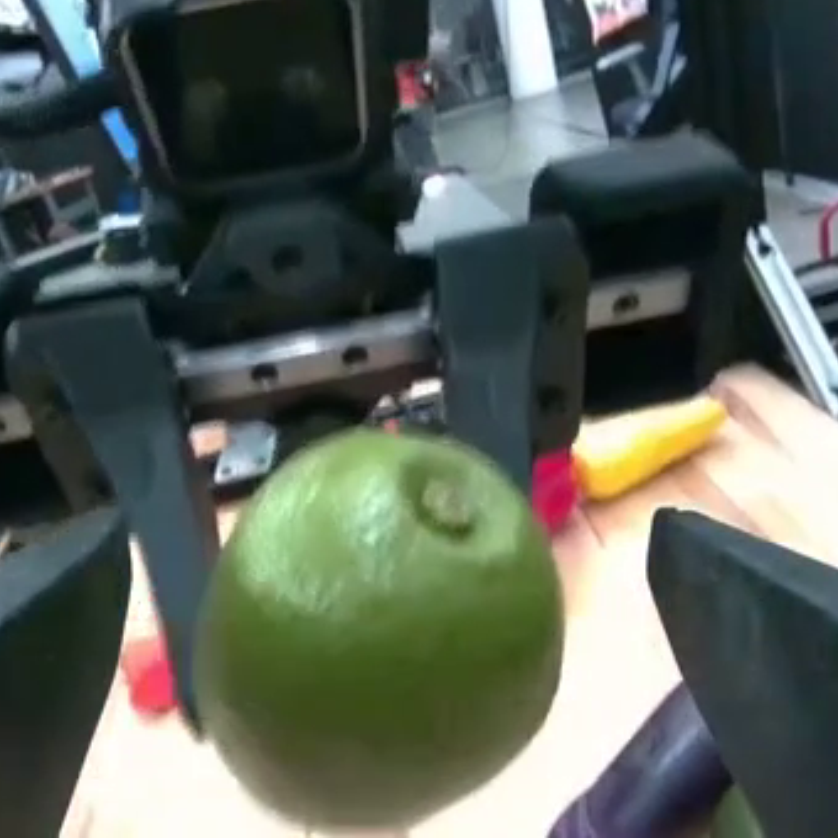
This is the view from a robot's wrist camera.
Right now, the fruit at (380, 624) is 0.025 m from the gripper tips.
